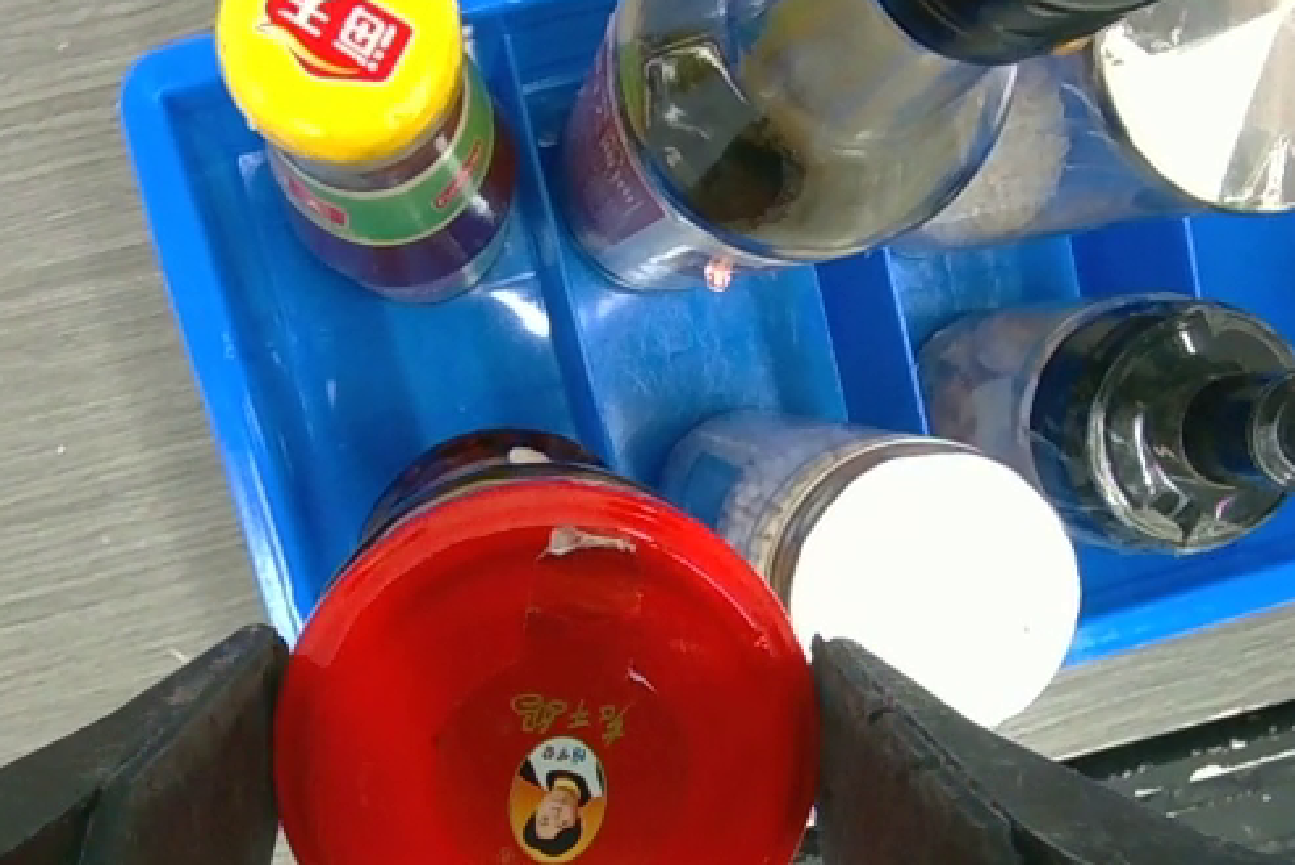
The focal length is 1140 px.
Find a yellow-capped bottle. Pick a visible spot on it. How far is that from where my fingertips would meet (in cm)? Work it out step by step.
Where the fingertips would meet: pixel (542, 661), depth ≈ 14.9 cm
Yellow-capped bottle: pixel (355, 85), depth ≈ 15.1 cm
Forward = object depth − fingertip depth = 15.1 − 14.9 = 0.2 cm
Right of the fingertips ≈ -2.5 cm
Down from the fingertips ≈ -7.6 cm
Total distance = √(forward² + right² + down²) = √(0.2² + (-2.5)² + (-7.6)²) = 8.0 cm
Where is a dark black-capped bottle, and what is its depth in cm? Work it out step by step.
Pixel: (1146, 400)
Opposite edges: (1132, 299), (1161, 550)
Size in pixels = √((1161 − 1132)² + (550 − 299)²) = 253 px
Actual size ≈ 5.7 cm
Distance = focal length × actual size / size in pixels = 1140 × 5.7 / 253 = 25.7 cm
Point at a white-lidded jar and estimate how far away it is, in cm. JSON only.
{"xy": [899, 532], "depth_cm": 20.8}
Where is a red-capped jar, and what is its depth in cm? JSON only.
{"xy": [550, 708], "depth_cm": 13.3}
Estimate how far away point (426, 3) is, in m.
0.151
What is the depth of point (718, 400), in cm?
35.4
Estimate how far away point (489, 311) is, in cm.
34.6
